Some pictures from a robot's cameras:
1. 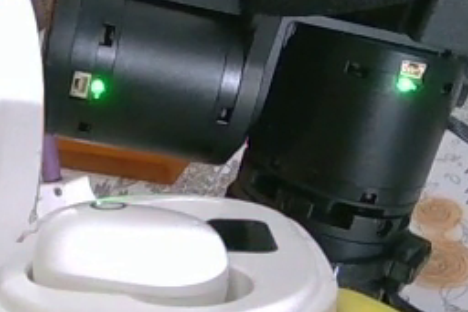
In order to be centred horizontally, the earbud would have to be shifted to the right.
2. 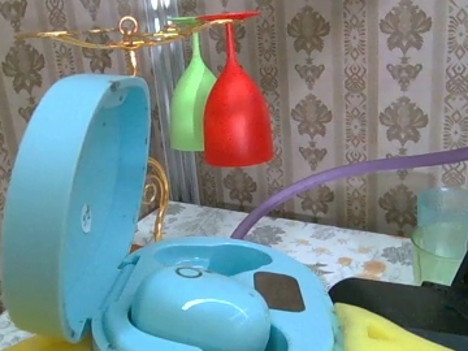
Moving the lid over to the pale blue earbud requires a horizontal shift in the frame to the right.
